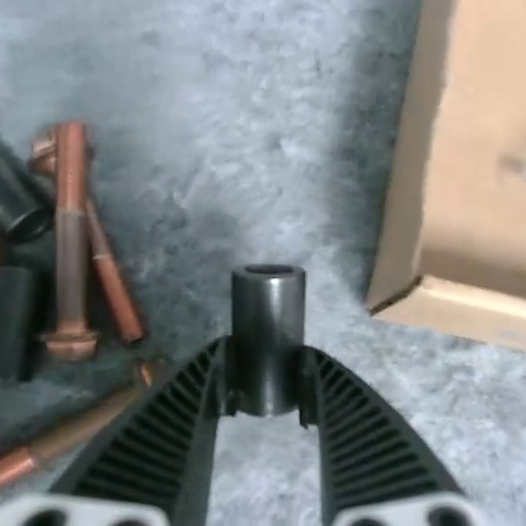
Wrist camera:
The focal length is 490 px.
(1) Figure out the length of the upright black sleeve at (266,318).
A. 59 mm
B. 39 mm
Solution: B
(2) How much distance separates the camera from the cardboard box at (523,164)?
A. 183 mm
B. 38 mm
C. 17 mm
D. 84 mm
Solution: A
(3) How wide do my fingers need to spread to hold the upright black sleeve at (266,318) in mm?
Solution: 19 mm
(4) Estimate the distance from the camera to the upright black sleeve at (266,318).
A. 122 mm
B. 203 mm
Solution: A
